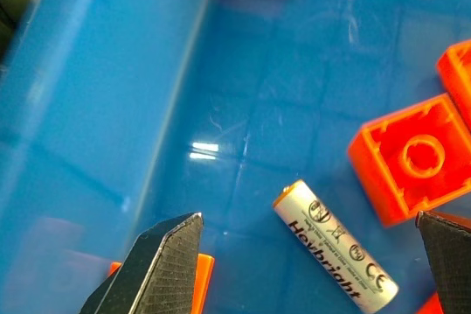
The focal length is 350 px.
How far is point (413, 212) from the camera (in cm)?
12.0
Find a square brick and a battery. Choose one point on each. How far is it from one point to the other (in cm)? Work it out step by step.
Square brick: at (419, 157), depth ≈ 12.8 cm
Battery: at (335, 246), depth ≈ 12.3 cm
Offset in the image plane ≈ 4.6 cm
Depth offset = 12.8 - 12.3 = 0.5 cm
Total distance = sqrt(offset in the image plane^2 + depth offset^2) = sqrt(4.6^2 + 0.5^2) = 4.6 cm
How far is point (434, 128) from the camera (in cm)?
12.7
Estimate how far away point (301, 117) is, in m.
0.149
